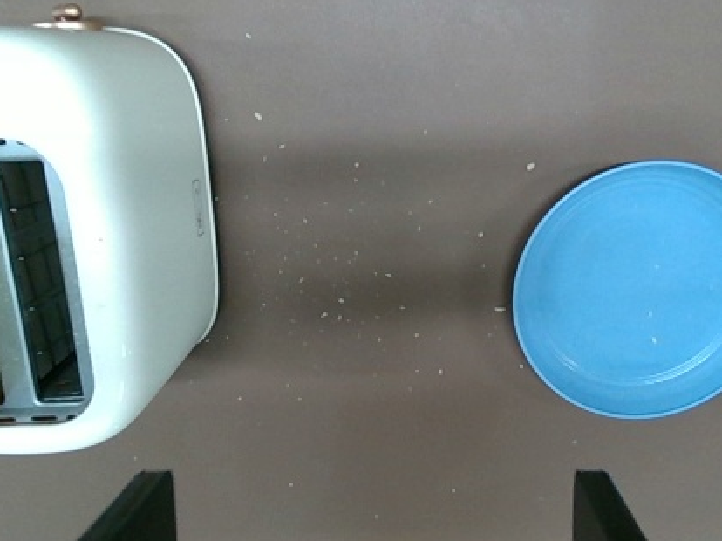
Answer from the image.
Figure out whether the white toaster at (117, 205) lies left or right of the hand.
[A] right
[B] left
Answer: B
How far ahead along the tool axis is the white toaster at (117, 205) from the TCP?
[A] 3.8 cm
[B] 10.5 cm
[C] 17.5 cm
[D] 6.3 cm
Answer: C
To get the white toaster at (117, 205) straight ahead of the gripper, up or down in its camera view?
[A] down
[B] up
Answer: B
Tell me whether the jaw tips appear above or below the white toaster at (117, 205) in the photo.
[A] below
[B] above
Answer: A
